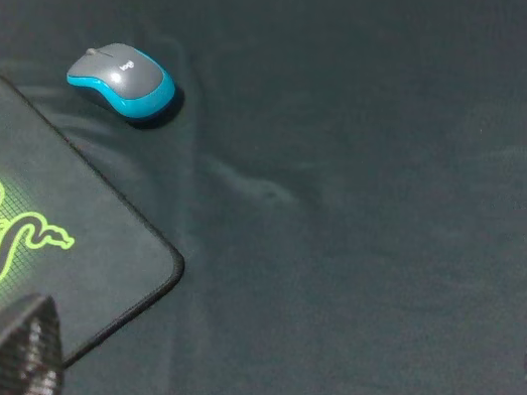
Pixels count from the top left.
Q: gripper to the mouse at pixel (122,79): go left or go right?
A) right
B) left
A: B) left
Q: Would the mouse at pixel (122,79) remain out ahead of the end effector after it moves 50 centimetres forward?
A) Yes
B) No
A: B) No
